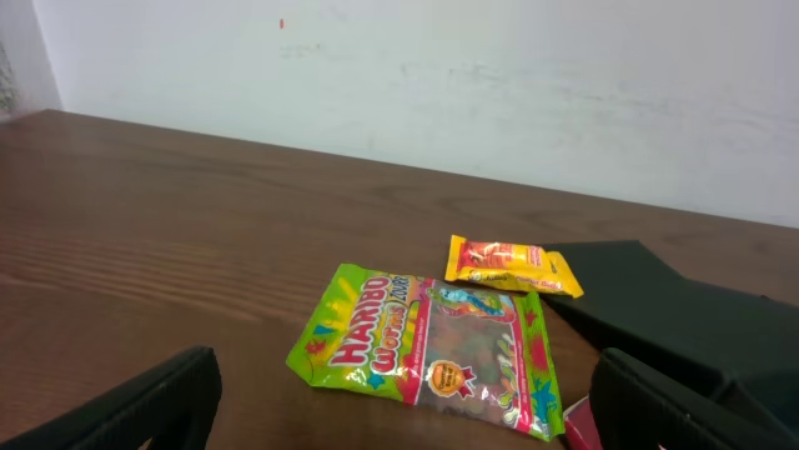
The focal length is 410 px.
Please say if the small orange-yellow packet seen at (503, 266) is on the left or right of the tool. Right!
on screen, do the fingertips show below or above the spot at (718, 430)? The fingertips appear above the spot at (718, 430) in the photo.
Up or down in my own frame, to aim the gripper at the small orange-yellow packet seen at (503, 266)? Move the gripper down.
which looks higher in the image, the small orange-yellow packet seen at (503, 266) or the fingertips In the image, the small orange-yellow packet seen at (503, 266) appears higher than the fingertips.
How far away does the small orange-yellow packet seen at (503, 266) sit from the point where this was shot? The depth is 37.6 centimeters.
